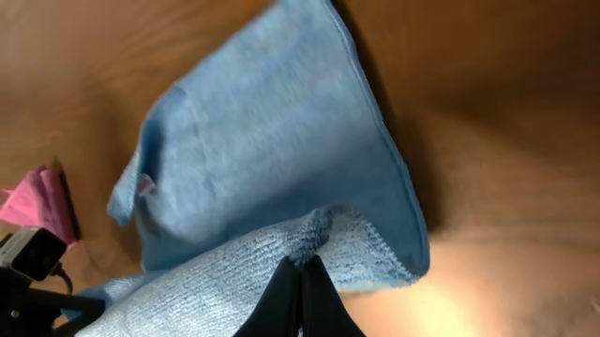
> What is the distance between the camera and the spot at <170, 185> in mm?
Along the camera's viewing axis, the spot at <170, 185> is 284 millimeters out.
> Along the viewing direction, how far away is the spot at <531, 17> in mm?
From the viewpoint of this photo, the spot at <531, 17> is 123 millimeters away.
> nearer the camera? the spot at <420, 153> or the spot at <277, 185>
For the spot at <420, 153> versus the spot at <277, 185>, closer to the camera is the spot at <420, 153>.
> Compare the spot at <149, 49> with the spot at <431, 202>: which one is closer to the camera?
Comparing the spot at <149, 49> and the spot at <431, 202>, the smaller distance from the camera belongs to the spot at <431, 202>.
